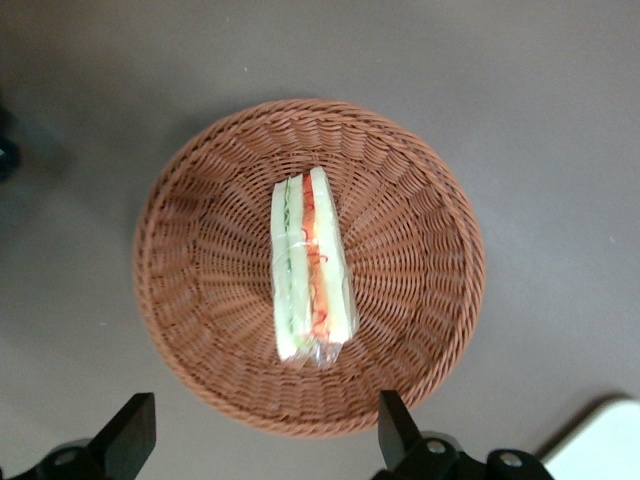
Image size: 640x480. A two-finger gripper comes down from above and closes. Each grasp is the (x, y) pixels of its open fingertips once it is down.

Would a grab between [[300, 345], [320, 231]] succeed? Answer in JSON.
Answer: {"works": false, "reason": "slips"}

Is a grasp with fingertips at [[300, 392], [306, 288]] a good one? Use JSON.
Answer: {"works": false, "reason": "slips"}

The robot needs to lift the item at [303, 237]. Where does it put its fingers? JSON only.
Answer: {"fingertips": [[251, 303], [370, 277]]}

